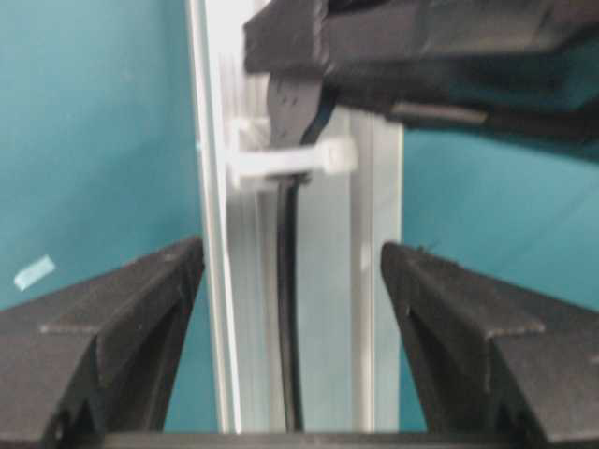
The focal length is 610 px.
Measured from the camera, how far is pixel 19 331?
0.085 m

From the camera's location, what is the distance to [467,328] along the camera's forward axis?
3.65 inches

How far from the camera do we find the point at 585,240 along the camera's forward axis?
0.896 ft

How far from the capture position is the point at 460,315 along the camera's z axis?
96 mm

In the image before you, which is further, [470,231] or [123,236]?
[470,231]

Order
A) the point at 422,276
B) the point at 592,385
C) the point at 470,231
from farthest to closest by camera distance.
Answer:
the point at 470,231, the point at 422,276, the point at 592,385

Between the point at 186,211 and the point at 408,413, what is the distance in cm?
13.2

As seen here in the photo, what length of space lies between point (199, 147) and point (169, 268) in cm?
8.2

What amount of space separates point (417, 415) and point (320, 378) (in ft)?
0.249

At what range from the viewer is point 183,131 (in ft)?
0.641

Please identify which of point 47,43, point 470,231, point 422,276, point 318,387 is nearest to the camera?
point 422,276

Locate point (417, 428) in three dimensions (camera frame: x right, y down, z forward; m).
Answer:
(0.053, 0.085, 0.263)

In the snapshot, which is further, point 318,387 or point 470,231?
point 470,231

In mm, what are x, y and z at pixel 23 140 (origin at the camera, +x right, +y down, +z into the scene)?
(-80, -27, 179)

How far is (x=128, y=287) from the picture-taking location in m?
0.106

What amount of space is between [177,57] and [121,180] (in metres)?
0.042

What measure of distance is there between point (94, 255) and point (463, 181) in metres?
0.142

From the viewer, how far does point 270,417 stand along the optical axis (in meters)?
0.202

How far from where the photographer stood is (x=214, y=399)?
224 mm

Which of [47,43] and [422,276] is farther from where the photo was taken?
[47,43]

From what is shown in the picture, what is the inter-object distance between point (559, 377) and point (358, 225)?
12.4 cm

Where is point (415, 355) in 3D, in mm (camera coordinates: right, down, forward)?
(27, 28, 137)

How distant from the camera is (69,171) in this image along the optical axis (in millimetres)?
186
